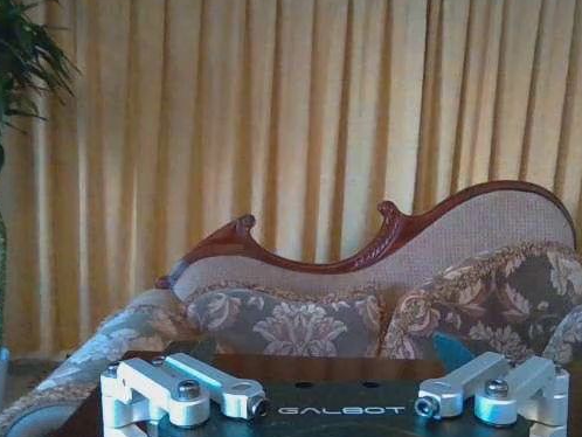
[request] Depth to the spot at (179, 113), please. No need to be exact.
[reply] About 8 feet from the camera.
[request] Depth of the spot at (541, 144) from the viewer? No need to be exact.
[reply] Looks like 8 feet.
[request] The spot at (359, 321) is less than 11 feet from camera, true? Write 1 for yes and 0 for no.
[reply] 1
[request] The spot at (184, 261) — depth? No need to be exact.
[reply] 6 feet.
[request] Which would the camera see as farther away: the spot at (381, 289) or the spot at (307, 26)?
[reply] The farther one is the spot at (307, 26).
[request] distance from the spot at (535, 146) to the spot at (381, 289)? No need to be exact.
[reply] Close to 4 feet.
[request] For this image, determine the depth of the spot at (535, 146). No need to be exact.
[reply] 8 feet from the camera.
